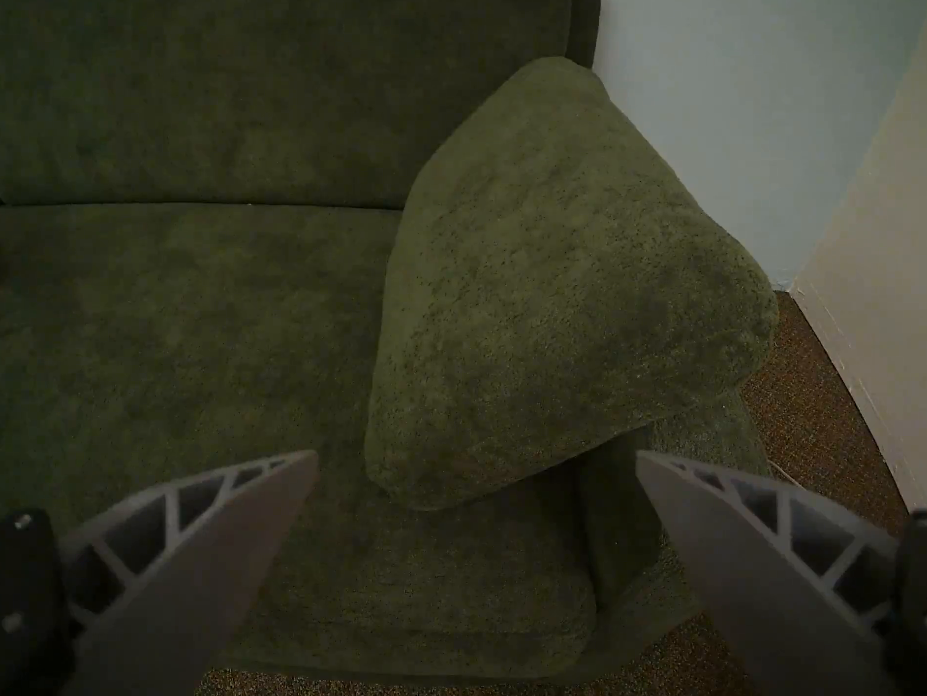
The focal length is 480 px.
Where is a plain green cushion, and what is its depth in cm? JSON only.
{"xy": [551, 289], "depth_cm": 28.0}
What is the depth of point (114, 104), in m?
0.63
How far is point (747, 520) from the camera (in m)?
0.07
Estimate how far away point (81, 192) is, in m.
0.70
